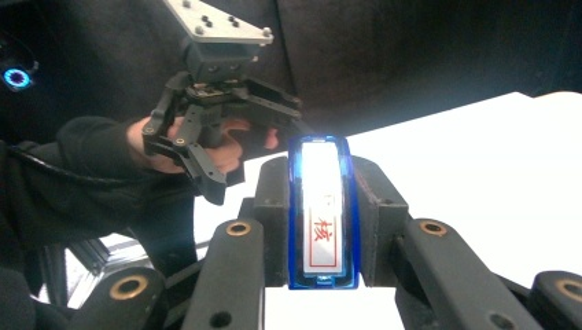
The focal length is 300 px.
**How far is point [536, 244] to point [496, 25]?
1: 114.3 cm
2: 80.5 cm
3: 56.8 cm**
1: 114.3 cm

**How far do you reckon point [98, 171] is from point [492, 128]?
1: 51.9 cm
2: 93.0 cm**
1: 51.9 cm

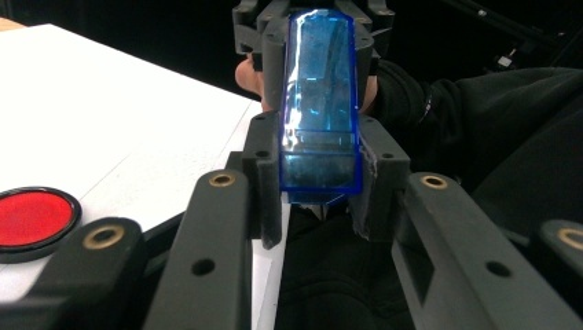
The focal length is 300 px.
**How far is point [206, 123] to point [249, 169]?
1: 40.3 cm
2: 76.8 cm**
1: 40.3 cm

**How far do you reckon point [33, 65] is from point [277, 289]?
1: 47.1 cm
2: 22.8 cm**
1: 47.1 cm

